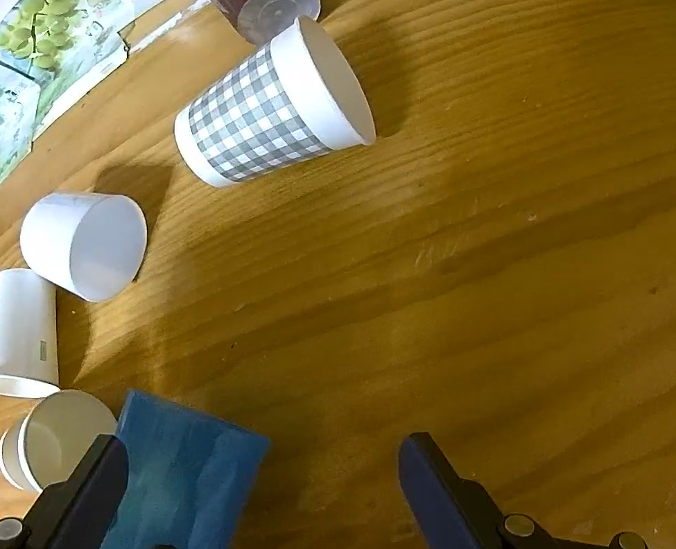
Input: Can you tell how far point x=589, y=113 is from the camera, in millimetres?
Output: Roughly 183 millimetres from the viewpoint.
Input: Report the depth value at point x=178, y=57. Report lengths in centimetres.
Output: That's 29.8 centimetres.
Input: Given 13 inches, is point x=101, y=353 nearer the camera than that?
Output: yes
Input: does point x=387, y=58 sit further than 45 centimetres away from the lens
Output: no
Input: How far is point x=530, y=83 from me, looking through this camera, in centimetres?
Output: 19.7 centimetres, roughly.
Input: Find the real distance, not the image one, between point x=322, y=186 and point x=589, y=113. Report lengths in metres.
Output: Close to 0.151 metres.
